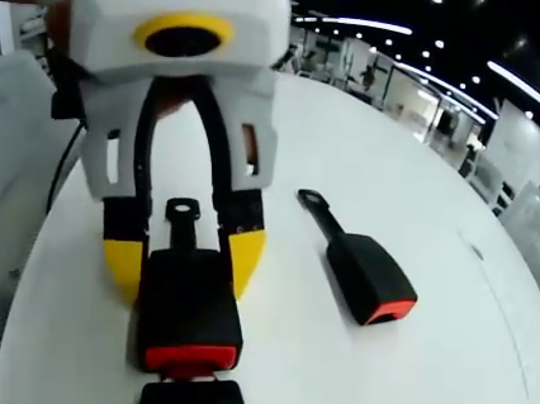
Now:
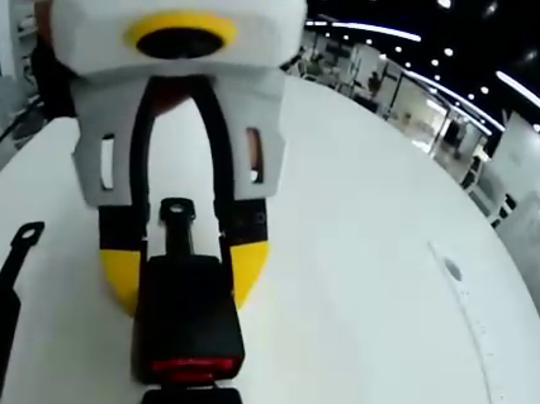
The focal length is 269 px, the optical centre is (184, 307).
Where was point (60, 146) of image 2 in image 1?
hidden
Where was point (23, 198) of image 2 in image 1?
hidden
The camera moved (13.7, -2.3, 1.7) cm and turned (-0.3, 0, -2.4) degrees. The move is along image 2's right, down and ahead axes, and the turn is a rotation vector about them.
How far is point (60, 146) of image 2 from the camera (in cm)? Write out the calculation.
In image 1: hidden, so can't triangulate
Estimated depth ≈ 30.7 cm
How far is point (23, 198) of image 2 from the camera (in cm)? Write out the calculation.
In image 1: hidden, so can't triangulate
Estimated depth ≈ 23.5 cm
